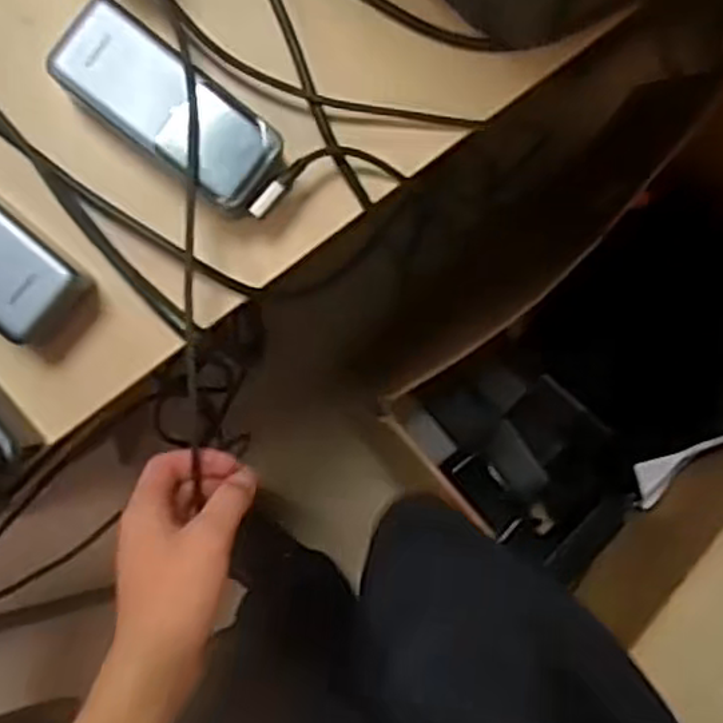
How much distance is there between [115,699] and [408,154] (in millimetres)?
343

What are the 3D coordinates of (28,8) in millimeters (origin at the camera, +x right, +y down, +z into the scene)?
(-202, -214, 526)

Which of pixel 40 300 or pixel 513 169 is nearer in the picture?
pixel 40 300

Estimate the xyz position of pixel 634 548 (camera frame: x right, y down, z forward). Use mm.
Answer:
(348, 240, 1138)

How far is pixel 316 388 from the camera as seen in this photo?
107.8cm

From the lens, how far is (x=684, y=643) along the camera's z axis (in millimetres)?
1466

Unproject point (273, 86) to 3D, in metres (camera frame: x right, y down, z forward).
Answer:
(-0.053, -0.163, 0.521)

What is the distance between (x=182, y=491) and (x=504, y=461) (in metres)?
0.732

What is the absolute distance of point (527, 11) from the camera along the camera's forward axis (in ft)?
1.741

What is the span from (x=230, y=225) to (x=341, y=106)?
0.097 metres

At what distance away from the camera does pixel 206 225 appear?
1.715ft

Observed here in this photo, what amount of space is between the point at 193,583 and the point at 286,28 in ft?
1.064

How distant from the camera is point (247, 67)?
1.694ft

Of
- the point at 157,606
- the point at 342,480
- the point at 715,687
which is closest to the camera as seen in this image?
the point at 157,606

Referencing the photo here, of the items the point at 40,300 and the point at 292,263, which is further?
the point at 292,263

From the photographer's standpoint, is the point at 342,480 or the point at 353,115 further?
the point at 342,480

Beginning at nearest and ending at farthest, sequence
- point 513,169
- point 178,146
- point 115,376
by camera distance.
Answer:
point 178,146 < point 115,376 < point 513,169

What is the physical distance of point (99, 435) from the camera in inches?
30.22

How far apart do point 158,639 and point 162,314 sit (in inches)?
7.67

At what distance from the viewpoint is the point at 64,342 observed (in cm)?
52.2

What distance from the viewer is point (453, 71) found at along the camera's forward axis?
21.06 inches

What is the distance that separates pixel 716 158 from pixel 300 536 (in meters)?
0.707

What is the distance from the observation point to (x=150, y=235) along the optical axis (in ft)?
1.700
